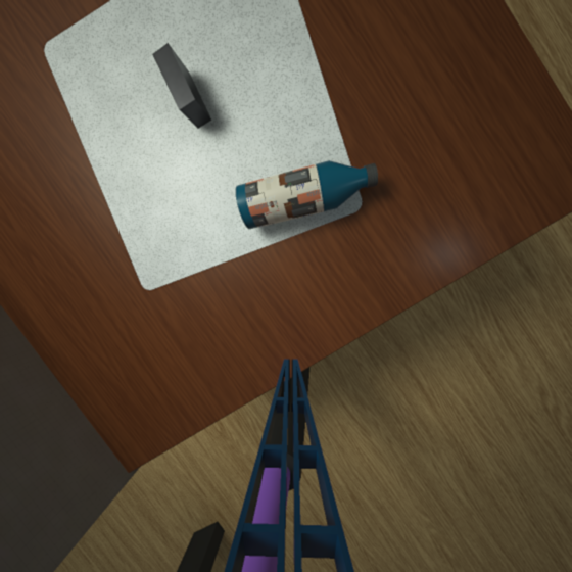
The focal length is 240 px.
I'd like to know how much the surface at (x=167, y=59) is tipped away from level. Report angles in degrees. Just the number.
0
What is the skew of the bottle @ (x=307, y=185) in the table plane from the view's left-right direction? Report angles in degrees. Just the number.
12
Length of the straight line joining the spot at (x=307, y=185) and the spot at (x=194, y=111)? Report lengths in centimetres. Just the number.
21.1
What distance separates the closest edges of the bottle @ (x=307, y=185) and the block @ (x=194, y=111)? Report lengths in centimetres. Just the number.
12.5
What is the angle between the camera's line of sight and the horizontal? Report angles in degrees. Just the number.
79
